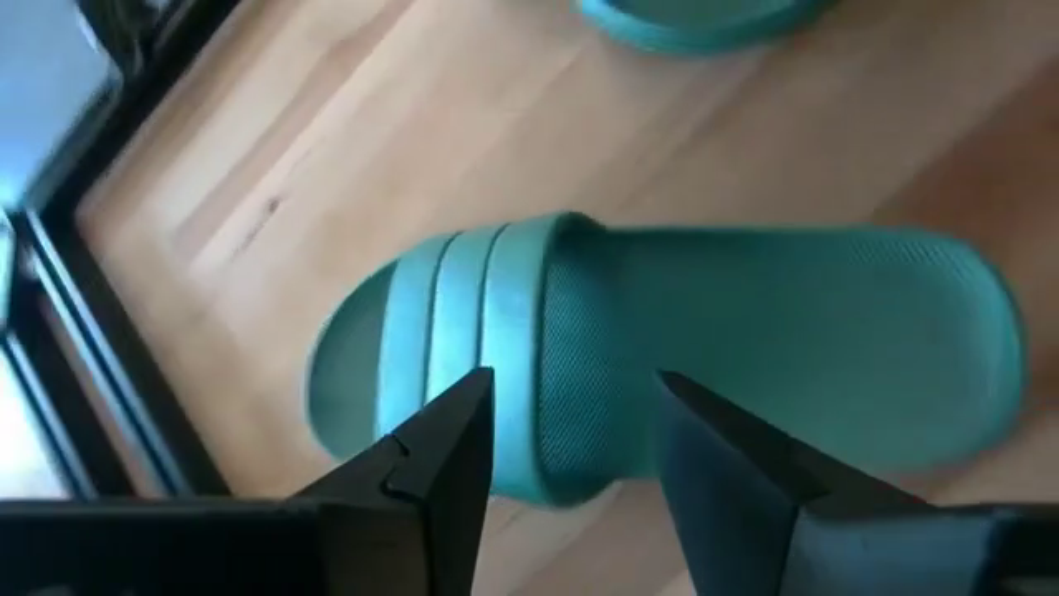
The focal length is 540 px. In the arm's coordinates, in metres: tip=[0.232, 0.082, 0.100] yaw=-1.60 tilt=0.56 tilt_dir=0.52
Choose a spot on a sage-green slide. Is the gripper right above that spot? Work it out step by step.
Sage-green slide: at (844, 325)
Where the gripper would land: (633, 386)
Error right in the image ≈ 0.067 m
Error up in the image ≈ 0.020 m
Image right, in the arm's axes = (cos(yaw), sin(yaw)) = (cos(-1.60), sin(-1.60)) = (-0.029, -1.000)
Image up, in the arm's axes = (-sin(yaw), cos(yaw)) = (1.000, -0.029)
Move = error right × image right + error up × image up = 0.067 × (-0.029, -1.000) + 0.020 × (1.000, -0.029) = (0.018, -0.068) m
Goal = tip + move = (0.232, 0.082) + (0.018, -0.068) = (0.250, 0.014) m
Length of the move = √(0.018² + (-0.068)²) = 0.070 m
Lined up (within 0.02 m)? 0.070 ≥ 0.02, so no
